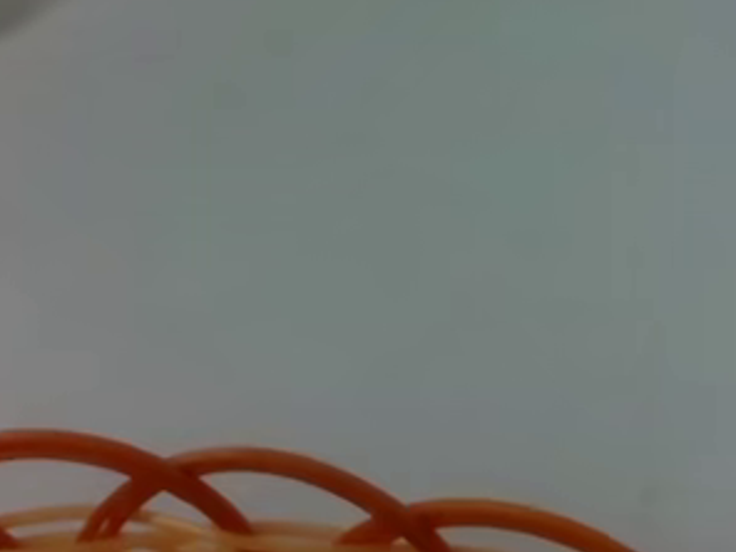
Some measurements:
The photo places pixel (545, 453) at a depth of 23 cm.
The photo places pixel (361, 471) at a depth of 23 cm.
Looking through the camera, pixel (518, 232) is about 25 cm away.
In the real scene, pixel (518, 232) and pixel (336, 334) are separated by 3 cm, point to point.
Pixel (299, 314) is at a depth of 24 cm.
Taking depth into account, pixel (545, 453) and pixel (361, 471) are 3 cm apart.
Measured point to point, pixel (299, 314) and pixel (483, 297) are 3 cm apart.
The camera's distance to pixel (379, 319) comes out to 24 cm.
